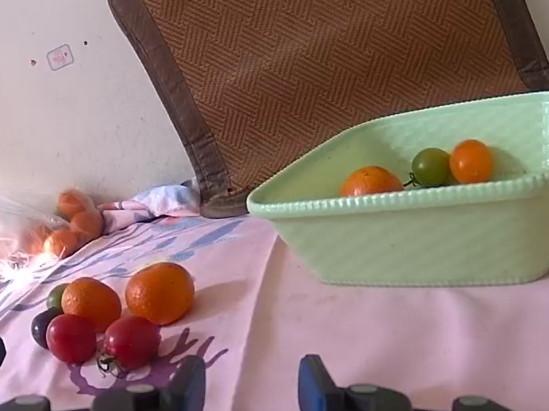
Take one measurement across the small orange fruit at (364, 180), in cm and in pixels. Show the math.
Physical span ≈ 3.0 cm
Edge pixels: (343, 183), (396, 177)
Span in pixels = √((396 - 343)² + (183 - 177)²) = 53 px
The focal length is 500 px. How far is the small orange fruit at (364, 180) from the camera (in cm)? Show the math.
Distance = focal length · physical span / span in pixels = 500 · 3.0 / 53 = 28.3 cm
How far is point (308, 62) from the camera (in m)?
0.461
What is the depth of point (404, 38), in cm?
42.8
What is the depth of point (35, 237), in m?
0.515
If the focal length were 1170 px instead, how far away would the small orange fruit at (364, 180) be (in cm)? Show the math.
Distance = focal length · physical span / span in pixels = 1170 · 3.0 / 53 = 66.2 cm
